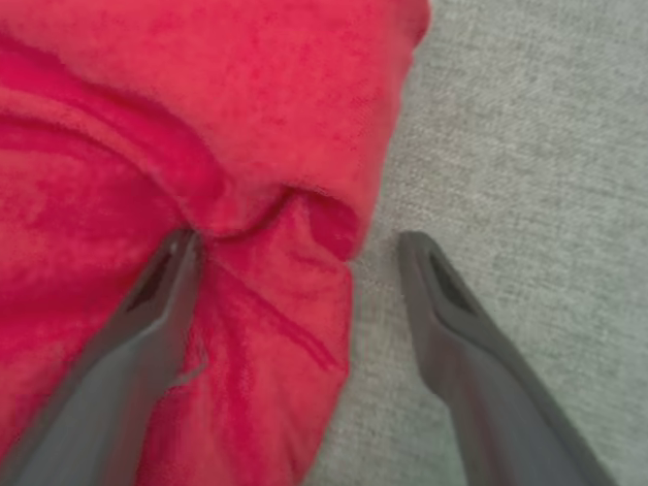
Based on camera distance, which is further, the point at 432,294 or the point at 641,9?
the point at 641,9

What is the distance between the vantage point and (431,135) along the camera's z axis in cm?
10.6

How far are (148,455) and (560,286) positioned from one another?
0.08m

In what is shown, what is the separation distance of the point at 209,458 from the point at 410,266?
0.05 m

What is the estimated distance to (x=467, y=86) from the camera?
10.9 cm

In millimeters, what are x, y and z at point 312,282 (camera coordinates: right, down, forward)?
(-2, 7, 94)

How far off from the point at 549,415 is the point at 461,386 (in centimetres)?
1.3

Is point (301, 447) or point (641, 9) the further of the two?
point (641, 9)

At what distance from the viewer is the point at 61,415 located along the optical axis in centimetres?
6.5

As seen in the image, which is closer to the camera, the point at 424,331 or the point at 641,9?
the point at 424,331

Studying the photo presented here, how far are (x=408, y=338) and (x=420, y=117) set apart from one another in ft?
0.15

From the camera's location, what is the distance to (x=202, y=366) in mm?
93

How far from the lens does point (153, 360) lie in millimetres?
79

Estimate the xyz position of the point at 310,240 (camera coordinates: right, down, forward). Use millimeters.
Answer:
(-3, 0, 92)

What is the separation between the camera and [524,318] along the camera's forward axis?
3.90 inches

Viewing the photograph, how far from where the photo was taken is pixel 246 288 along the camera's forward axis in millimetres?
95

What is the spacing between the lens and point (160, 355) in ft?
0.27

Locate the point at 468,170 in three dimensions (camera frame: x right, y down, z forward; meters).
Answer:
(0.029, -0.015, 0.105)

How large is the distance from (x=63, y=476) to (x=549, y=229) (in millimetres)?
91

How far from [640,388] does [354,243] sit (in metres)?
0.06

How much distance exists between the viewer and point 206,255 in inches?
3.83
